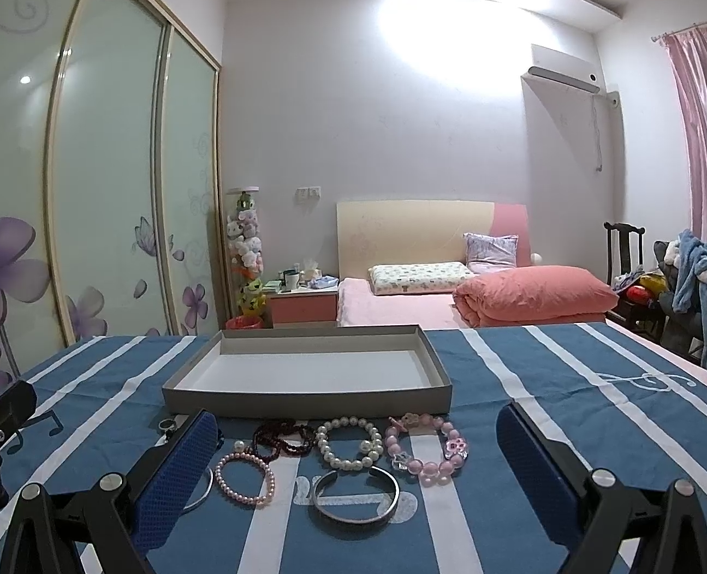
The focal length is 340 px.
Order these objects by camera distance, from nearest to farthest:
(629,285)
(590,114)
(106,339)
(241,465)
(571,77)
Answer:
1. (241,465)
2. (106,339)
3. (629,285)
4. (571,77)
5. (590,114)

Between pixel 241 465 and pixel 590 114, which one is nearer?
pixel 241 465

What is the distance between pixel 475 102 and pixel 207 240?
2262mm

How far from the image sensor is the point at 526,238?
2.355 m

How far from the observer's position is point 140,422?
31.3cm

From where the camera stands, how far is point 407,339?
0.518 m

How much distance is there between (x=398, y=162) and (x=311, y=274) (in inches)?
40.69

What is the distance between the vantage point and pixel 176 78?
1.526 meters

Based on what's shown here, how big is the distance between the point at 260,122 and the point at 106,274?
167.4 centimetres

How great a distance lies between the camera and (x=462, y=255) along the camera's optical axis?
2384 millimetres

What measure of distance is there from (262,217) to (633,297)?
270.5 cm

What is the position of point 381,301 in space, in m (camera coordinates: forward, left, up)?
(1.899, -0.160, -0.081)

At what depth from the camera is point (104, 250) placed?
1109 millimetres

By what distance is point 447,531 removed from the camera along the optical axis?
0.183 meters

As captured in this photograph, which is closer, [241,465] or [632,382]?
[241,465]

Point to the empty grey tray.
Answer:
(303, 394)

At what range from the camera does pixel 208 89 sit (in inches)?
79.71

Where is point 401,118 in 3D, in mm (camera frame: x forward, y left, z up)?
(2276, -350, 1265)
